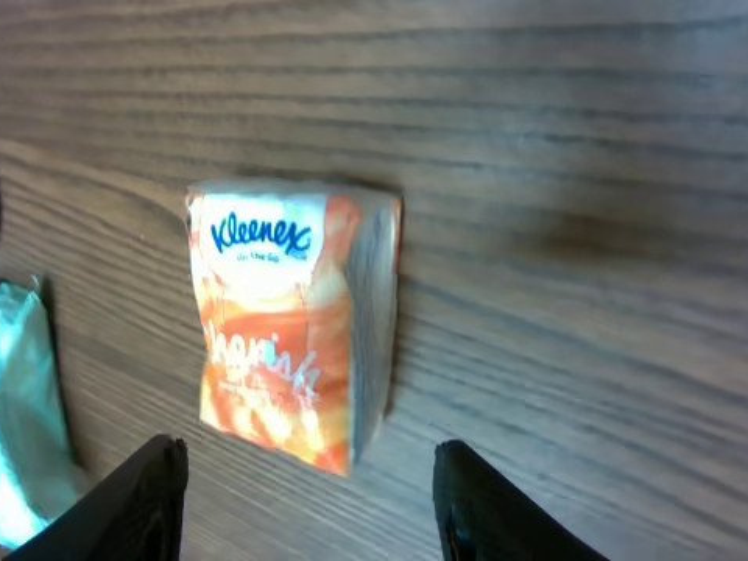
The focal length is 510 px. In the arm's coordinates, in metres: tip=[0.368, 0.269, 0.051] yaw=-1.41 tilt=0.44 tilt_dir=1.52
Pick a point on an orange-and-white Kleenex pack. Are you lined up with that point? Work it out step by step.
Orange-and-white Kleenex pack: pixel (292, 240)
Where the gripper would land: (407, 339)
Error right in the picture ~ -0.021 m
Error up in the picture ~ 0.033 m
Picture right, in the arm's axes = (cos(yaw), sin(yaw)) = (cos(-1.41), sin(-1.41)) = (0.160, -0.987)
Picture up, in the arm's axes = (-sin(yaw), cos(yaw)) = (0.987, 0.160)
Move = error right * picture right + error up * picture up = -0.021 * (0.160, -0.987) + 0.033 * (0.987, 0.160) = (0.029, 0.026) m
New position = tip + move = (0.368, 0.269) + (0.029, 0.026) = (0.397, 0.295) m
Distance to move = sqrt(0.029**2 + 0.026**2) = 0.039 m
Lined up (within 0.02 m)? 0.039 >= 0.02, so no
